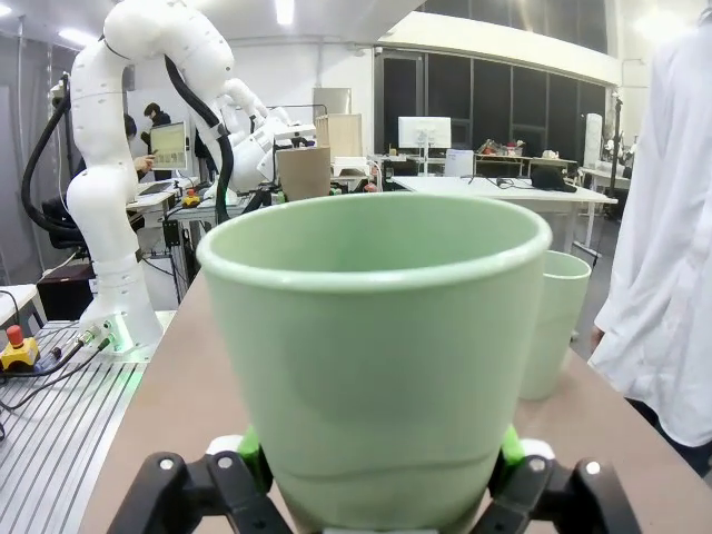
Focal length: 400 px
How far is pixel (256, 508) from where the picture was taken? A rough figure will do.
It's 76 mm away.
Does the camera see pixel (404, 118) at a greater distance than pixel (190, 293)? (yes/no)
Yes
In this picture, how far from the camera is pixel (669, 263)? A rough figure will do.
Estimated at 472 mm.
